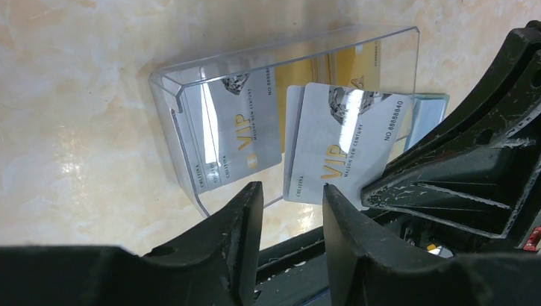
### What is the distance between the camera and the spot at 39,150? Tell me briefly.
The spot at 39,150 lies at roughly 19.3 cm from the camera.

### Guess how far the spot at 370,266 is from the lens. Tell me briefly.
Along the camera's viewing axis, the spot at 370,266 is 5.9 cm out.

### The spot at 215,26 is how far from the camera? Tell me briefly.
From where the picture was taken, the spot at 215,26 is about 22.3 cm away.

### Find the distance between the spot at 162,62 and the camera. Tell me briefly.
The spot at 162,62 is at a depth of 21.3 cm.

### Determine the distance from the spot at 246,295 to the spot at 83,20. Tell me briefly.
Taking depth into account, the spot at 246,295 and the spot at 83,20 are 17.3 cm apart.

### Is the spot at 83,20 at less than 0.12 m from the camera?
no

